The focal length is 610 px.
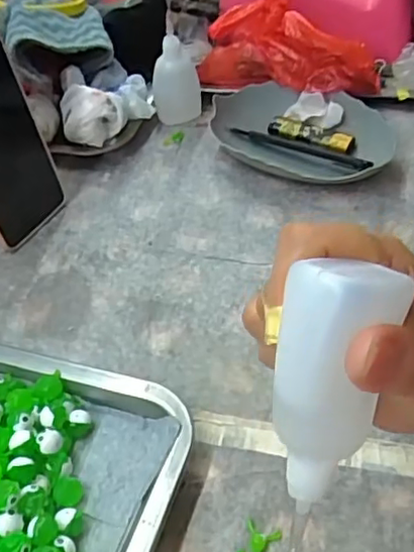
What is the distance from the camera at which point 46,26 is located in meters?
0.551

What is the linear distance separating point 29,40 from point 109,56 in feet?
0.251

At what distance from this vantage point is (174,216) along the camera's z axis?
0.513 metres

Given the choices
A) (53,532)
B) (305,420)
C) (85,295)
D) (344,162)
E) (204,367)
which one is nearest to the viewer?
(305,420)

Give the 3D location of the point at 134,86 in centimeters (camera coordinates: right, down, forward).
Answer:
(-6.6, -17.4, 56.7)

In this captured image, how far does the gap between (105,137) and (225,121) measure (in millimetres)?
111

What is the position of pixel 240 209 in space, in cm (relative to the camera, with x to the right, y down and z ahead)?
(2.8, -5.5, 50.8)

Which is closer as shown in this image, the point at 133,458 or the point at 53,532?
the point at 53,532

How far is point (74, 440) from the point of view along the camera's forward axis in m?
0.364

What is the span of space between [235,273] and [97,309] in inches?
4.16

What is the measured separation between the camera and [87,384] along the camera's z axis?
14.74 inches

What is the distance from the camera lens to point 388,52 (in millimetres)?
663

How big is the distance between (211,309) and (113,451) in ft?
0.411

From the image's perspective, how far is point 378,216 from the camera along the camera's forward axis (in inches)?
19.24

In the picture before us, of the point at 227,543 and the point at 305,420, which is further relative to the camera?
the point at 227,543

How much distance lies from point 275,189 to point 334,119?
0.095 m

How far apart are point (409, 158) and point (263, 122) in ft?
0.453

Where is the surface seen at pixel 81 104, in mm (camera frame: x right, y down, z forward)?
(-109, -149, 536)

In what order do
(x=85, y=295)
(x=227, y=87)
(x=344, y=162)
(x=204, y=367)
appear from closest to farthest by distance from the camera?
(x=204, y=367)
(x=85, y=295)
(x=344, y=162)
(x=227, y=87)

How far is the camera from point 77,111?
538 millimetres

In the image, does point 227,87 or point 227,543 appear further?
point 227,87

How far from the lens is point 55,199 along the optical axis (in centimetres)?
53.1

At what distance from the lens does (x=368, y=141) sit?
0.546 m
